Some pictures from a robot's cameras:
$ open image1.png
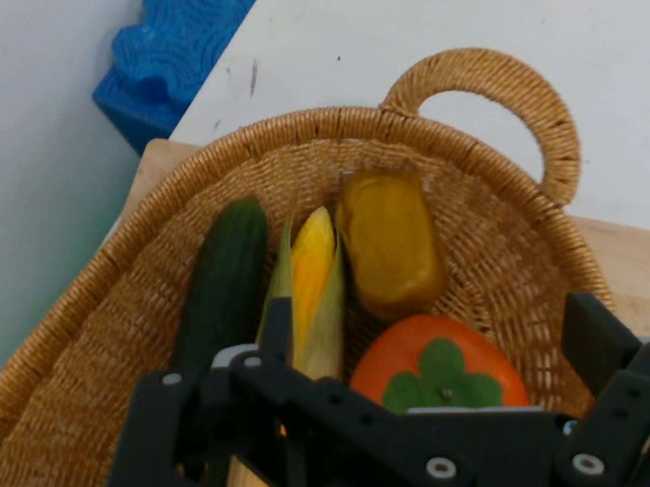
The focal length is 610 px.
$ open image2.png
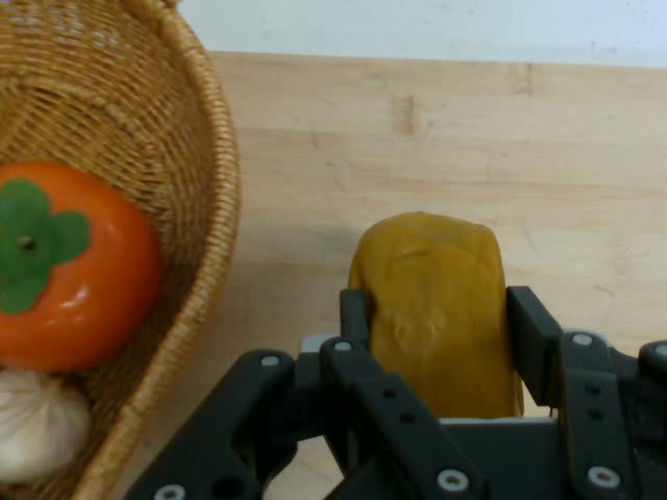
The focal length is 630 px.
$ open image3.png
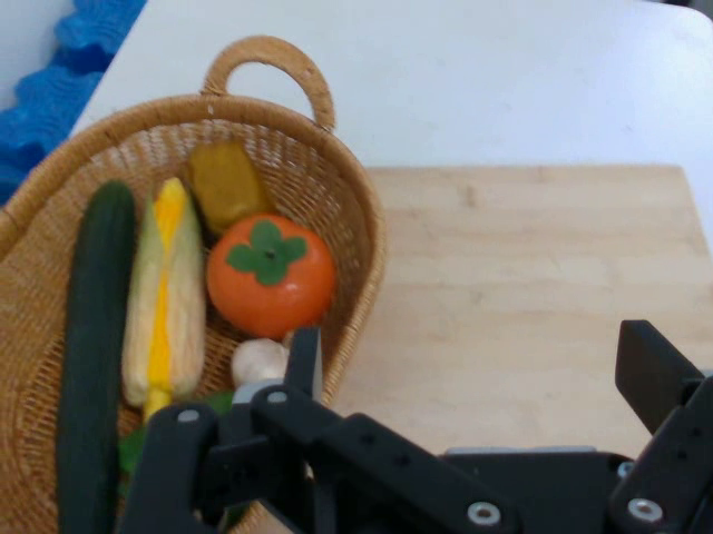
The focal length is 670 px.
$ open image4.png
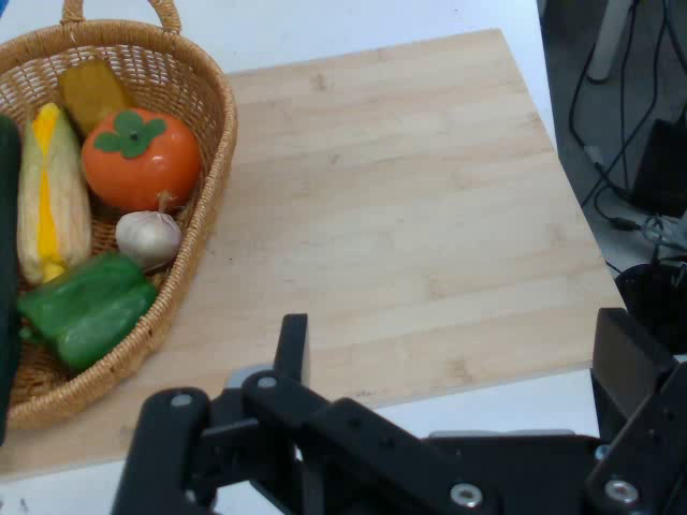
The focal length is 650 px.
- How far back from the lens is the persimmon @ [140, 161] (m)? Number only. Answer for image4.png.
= 0.497
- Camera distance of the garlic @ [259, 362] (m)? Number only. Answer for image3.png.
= 0.445
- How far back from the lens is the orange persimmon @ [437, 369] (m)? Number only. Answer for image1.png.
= 0.301
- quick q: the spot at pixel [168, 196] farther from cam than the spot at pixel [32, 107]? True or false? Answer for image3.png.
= false
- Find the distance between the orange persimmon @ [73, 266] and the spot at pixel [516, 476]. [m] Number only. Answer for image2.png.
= 0.196
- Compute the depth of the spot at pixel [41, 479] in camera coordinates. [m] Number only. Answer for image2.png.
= 0.276
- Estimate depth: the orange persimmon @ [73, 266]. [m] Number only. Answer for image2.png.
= 0.246
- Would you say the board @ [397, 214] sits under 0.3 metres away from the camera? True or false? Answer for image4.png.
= false
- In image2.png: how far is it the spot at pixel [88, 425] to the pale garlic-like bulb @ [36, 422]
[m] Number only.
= 0.024
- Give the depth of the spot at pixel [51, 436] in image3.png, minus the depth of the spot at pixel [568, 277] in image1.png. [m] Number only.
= 0.135
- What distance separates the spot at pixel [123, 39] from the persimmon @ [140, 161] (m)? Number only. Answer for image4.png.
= 0.164
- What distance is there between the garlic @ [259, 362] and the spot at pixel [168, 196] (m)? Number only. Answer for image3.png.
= 0.166
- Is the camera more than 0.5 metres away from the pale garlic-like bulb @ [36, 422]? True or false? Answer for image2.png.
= false
